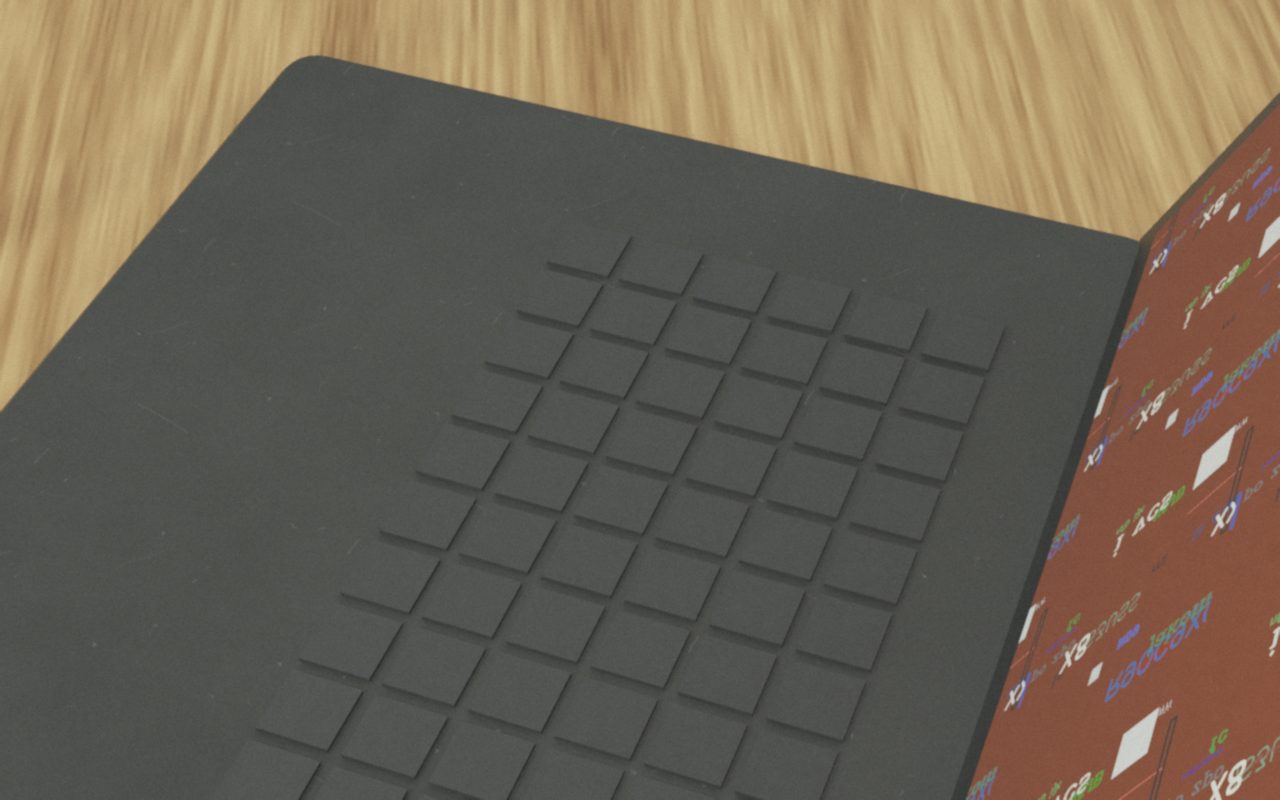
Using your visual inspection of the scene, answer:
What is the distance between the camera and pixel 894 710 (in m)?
0.453

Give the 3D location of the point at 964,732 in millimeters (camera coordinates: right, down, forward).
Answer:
(65, 66, 449)

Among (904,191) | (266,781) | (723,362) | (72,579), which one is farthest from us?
(904,191)

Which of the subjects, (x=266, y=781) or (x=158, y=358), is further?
(x=158, y=358)

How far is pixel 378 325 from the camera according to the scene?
53.7 cm

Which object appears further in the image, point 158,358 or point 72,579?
point 158,358

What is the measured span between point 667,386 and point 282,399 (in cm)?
8.9

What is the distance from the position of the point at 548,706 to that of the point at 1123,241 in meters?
0.200

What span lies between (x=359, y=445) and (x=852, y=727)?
133 mm

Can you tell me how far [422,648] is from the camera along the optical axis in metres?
0.465

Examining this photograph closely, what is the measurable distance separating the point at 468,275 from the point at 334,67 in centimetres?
9.6

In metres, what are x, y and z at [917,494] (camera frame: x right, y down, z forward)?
(0.061, 0.021, 0.495)

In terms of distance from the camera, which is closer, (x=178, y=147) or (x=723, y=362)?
(x=723, y=362)

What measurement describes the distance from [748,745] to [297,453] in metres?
0.128

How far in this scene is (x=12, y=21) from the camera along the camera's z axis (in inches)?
25.58

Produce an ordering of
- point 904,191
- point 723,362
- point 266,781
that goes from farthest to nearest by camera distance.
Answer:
point 904,191 → point 723,362 → point 266,781

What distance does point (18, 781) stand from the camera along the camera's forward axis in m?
0.443

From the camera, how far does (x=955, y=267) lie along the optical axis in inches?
21.67

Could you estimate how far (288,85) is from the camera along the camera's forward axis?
60.6 centimetres

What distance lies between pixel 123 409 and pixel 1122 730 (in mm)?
252

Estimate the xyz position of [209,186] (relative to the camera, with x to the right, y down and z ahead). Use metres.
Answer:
(-0.110, -0.055, 0.576)

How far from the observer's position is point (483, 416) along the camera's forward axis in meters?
0.513

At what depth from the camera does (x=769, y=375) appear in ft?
1.716
